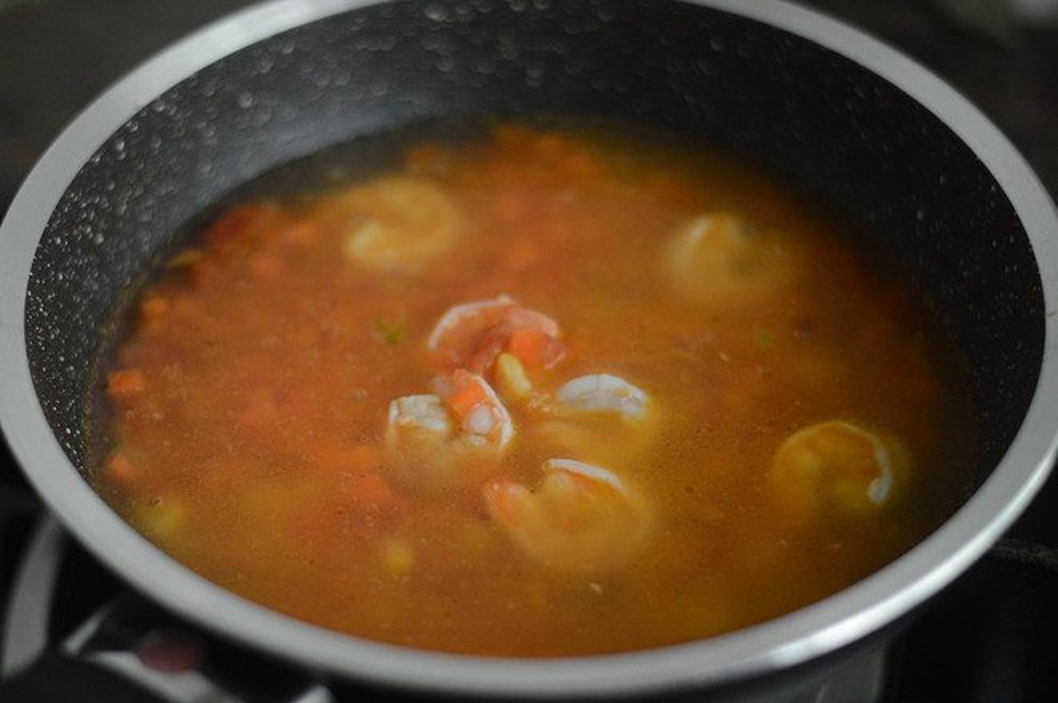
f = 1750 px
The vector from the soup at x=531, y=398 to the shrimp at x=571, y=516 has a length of 4.2 centimeters.
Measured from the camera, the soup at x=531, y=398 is 46.1 centimeters away.
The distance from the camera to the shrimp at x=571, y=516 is 43.1 centimeters.
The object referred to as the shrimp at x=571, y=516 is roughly 4.0 centimeters long.
